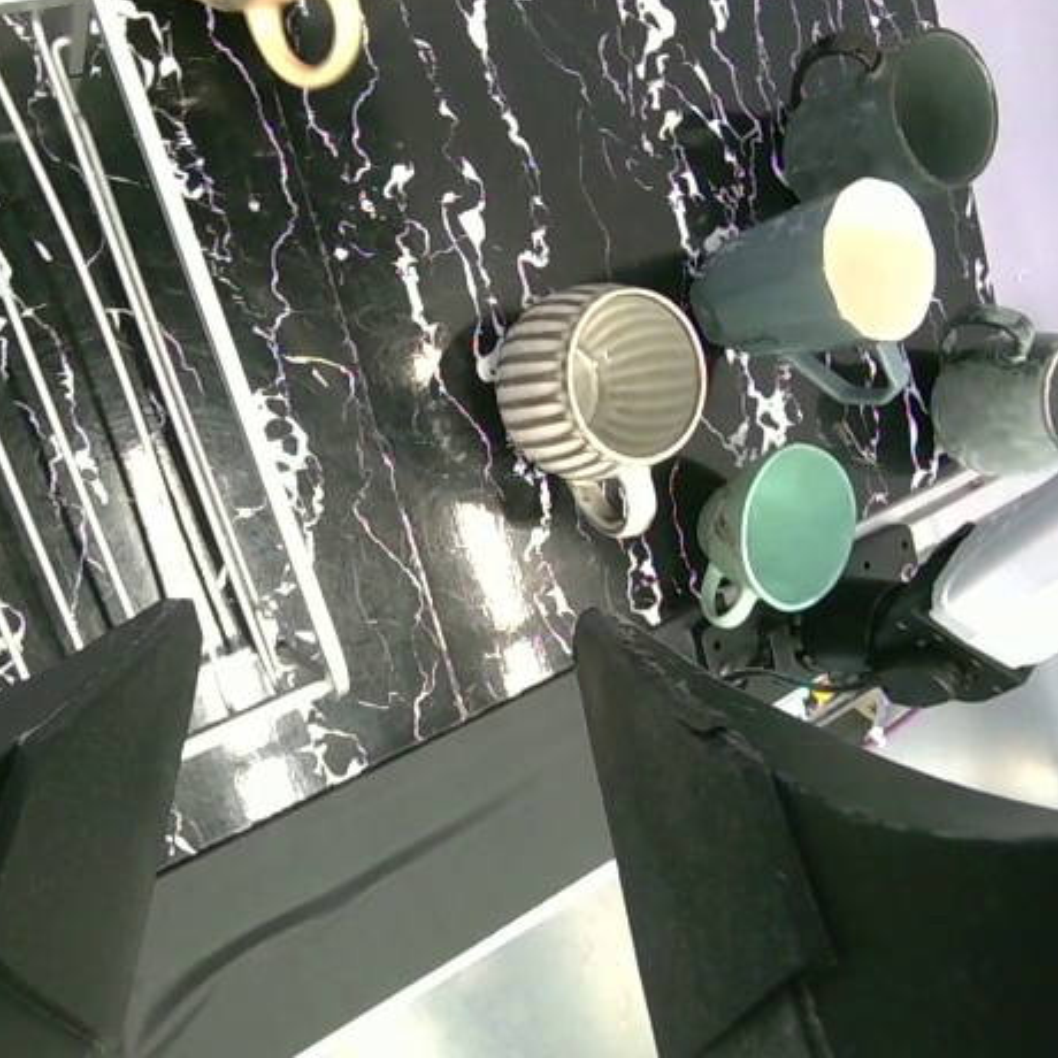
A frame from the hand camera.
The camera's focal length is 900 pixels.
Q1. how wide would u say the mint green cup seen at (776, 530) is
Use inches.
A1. approx. 3.6 in

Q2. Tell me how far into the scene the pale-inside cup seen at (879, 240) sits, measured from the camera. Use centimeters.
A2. approx. 45.8 cm

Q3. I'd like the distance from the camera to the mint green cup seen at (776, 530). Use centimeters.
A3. approx. 53.3 cm

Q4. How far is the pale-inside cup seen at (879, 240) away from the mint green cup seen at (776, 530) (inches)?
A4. approx. 6.7 in

